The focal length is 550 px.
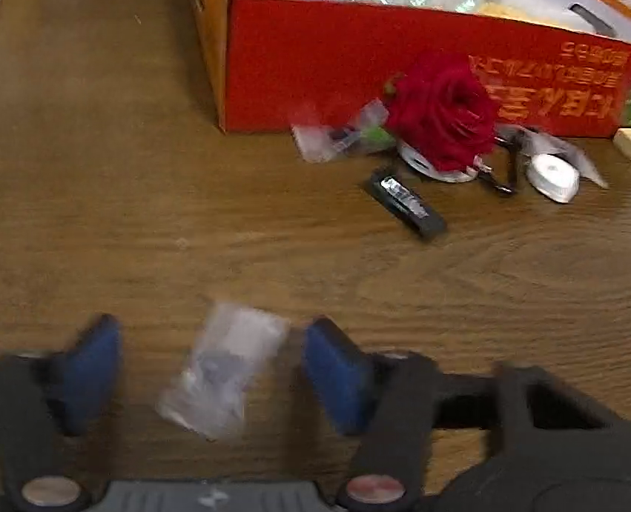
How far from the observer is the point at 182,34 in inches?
13.35

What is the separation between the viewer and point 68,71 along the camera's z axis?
0.927 feet

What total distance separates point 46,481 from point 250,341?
0.12 meters

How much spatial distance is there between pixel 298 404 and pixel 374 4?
16.9 cm

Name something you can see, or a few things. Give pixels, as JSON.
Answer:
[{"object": "small clear bag", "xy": [225, 377]}]

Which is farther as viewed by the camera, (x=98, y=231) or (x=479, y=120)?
(x=479, y=120)

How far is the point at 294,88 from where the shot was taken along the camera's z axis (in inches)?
9.79

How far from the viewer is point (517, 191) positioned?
0.27 m

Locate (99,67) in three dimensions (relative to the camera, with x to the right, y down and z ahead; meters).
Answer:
(-0.125, -0.110, 0.292)

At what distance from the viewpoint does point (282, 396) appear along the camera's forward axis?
16.6cm

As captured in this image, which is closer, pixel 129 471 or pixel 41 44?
pixel 129 471

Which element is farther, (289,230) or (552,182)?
(552,182)

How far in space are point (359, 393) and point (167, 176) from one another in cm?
15.6

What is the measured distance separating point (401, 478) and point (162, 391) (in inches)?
4.20

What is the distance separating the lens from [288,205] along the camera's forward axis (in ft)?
0.75

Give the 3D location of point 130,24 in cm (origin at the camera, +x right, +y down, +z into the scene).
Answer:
(-12.5, -15.9, 34.1)

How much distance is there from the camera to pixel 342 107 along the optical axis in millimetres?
263

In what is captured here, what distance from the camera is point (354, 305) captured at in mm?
197
